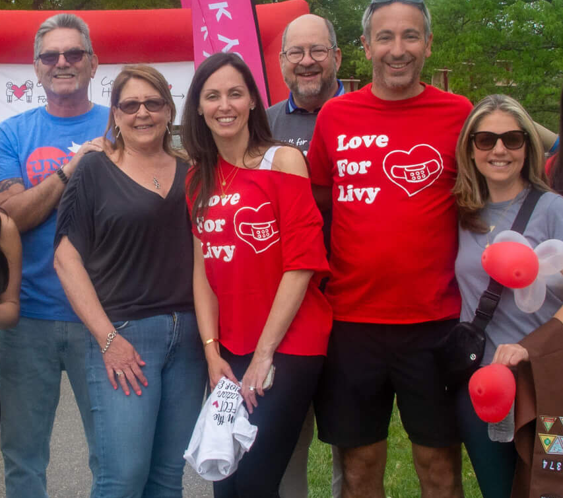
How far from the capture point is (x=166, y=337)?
12.4 ft

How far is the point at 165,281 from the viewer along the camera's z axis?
12.4 ft

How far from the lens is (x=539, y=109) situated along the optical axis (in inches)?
1159

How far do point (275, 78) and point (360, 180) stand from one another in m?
8.17

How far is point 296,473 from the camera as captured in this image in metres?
4.18

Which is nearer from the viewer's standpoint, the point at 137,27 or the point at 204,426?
the point at 204,426

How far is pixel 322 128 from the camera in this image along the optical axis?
12.9 feet

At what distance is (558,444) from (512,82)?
81.9 feet

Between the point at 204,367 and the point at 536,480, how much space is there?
113 centimetres

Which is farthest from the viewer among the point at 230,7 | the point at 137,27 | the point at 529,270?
the point at 137,27

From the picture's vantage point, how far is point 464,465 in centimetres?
698

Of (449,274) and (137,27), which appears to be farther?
(137,27)

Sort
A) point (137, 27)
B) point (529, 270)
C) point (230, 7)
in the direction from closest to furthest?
1. point (529, 270)
2. point (230, 7)
3. point (137, 27)

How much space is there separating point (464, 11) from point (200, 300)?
24.2m

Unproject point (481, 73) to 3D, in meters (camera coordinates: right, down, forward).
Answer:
(4.89, -4.35, 28.74)

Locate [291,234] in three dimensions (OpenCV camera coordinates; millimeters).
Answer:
(29, -48, 3675)

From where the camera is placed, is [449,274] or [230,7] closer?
[449,274]

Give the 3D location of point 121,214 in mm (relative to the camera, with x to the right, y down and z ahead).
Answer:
(-536, -114, 3726)

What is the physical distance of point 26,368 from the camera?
13.2 feet

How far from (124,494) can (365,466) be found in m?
0.83

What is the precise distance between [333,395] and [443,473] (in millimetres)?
440

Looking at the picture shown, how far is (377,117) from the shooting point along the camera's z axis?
385 centimetres

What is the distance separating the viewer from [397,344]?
378 cm
